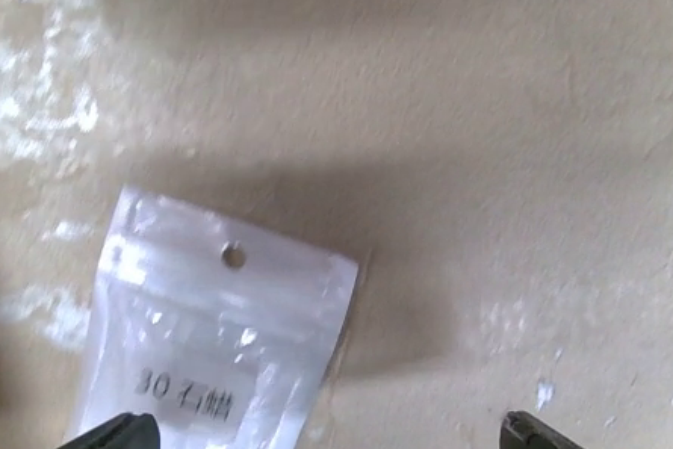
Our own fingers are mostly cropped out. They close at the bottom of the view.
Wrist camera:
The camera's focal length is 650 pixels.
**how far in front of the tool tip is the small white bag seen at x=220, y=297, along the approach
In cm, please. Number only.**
2.8

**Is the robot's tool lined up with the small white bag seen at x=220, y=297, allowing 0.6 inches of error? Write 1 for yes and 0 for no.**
0

